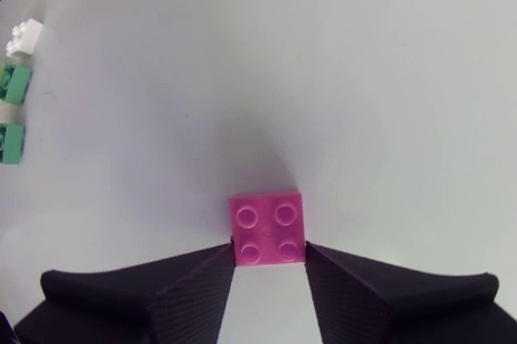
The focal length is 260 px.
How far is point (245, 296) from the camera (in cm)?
12.8
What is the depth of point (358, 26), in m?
0.118
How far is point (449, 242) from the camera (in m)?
0.124
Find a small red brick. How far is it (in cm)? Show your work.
Location: (268, 222)
Edges: (264, 193), (270, 264)
Apparent size = sqrt((270 - 264)^2 + (264 - 193)^2) = 71 px
True size: about 3.4 cm
Distance = focal length * true size / apparent size = 260 * 3.4 / 71 = 12.5 cm
